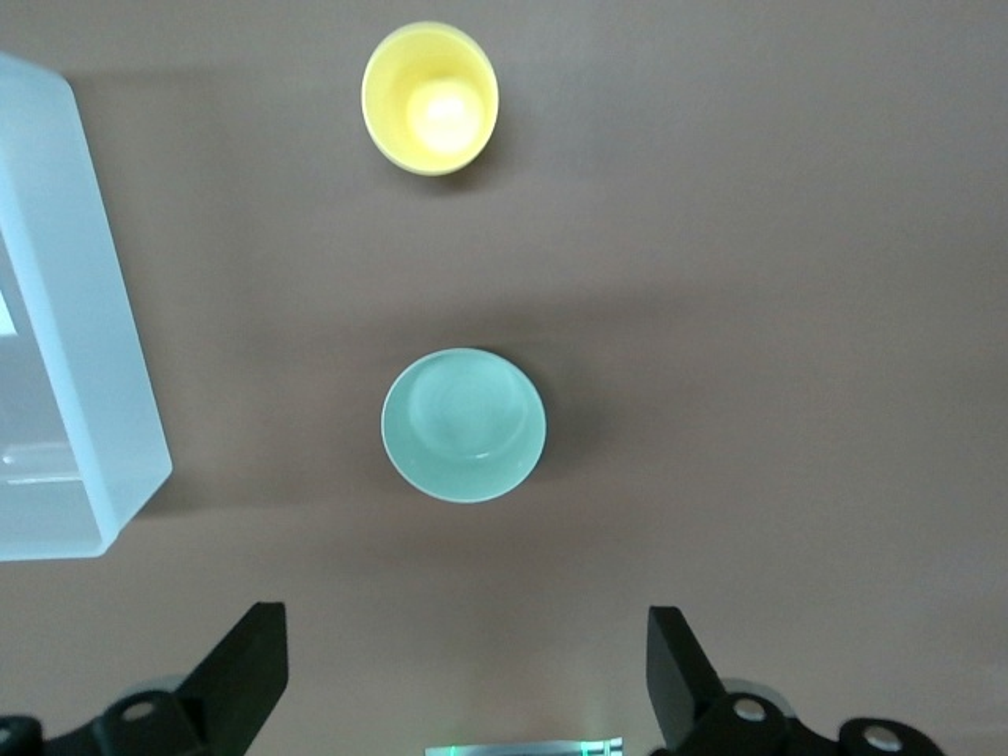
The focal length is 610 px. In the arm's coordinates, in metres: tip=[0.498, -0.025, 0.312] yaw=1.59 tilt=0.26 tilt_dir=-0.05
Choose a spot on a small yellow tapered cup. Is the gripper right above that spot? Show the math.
Small yellow tapered cup: at (429, 90)
Going straight down, the gripper lands at: (501, 320)
Gap right in the picture ~ -0.045 m
Gap up in the picture ~ 0.161 m
Picture right, in the arm's axes = (cos(yaw), sin(yaw)) = (cos(1.59), sin(1.59)) = (-0.019, 1.000)
Picture up, in the arm's axes = (-sin(yaw), cos(yaw)) = (-1.000, -0.019)
Move = gap right * picture right + gap up * picture up = -0.045 * (-0.019, 1.000) + 0.161 * (-1.000, -0.019) = (-0.160, -0.048) m
Goal = tip + move = (0.498, -0.025) + (-0.160, -0.048) = (0.338, -0.073) m
Length of the move = sqrt((-0.160)**2 + (-0.048)**2) = 0.167 m
Lined up (within 0.02 m)? 0.167 >= 0.02, so no
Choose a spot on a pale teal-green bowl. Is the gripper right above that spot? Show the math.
Pale teal-green bowl: at (463, 416)
Going straight down, the gripper lands at: (501, 320)
Gap right in the picture ~ -0.034 m
Gap up in the picture ~ -0.080 m
Picture right, in the arm's axes = (cos(yaw), sin(yaw)) = (cos(1.59), sin(1.59)) = (-0.019, 1.000)
Picture up, in the arm's axes = (-sin(yaw), cos(yaw)) = (-1.000, -0.019)
Move = gap right * picture right + gap up * picture up = -0.034 * (-0.019, 1.000) + (-0.080) * (-1.000, -0.019) = (0.081, -0.032) m
Goal = tip + move = (0.498, -0.025) + (0.081, -0.032) = (0.579, -0.057) m
Length of the move = sqrt(0.081**2 + (-0.032)**2) = 0.087 m
Lined up (within 0.02 m)? 0.087 >= 0.02, so no
